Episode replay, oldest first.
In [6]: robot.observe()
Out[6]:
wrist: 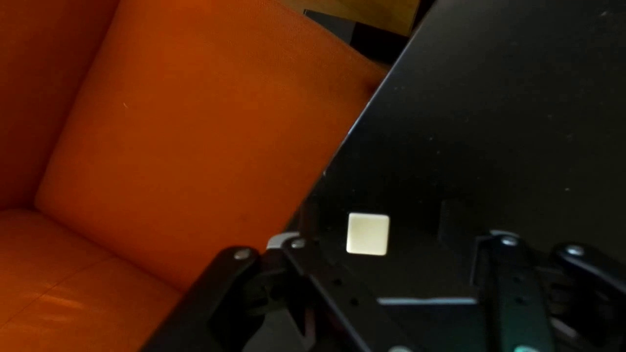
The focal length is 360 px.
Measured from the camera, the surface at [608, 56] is 155 millimetres away.
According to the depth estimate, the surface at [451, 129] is 165 millimetres from the camera.
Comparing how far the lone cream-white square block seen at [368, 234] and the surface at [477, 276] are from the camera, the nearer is the surface at [477, 276].
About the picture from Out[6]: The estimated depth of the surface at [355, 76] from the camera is 590 millimetres.
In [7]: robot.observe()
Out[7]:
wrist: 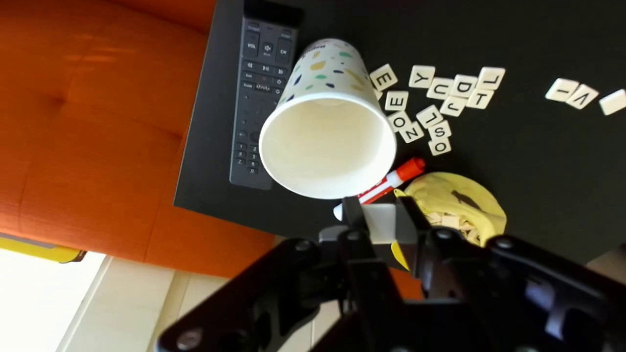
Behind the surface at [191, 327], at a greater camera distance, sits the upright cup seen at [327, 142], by 205 millimetres.
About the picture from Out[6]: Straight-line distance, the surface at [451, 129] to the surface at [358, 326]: 117 millimetres.
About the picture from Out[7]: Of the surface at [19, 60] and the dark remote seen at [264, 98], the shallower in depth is the dark remote seen at [264, 98].
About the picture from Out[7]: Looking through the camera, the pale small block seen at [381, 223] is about 161 millimetres away.
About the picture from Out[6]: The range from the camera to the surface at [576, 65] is 157 millimetres.
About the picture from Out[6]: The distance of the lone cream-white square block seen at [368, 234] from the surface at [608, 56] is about 130 millimetres.
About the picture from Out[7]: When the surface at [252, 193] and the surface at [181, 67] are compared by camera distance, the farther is the surface at [181, 67].
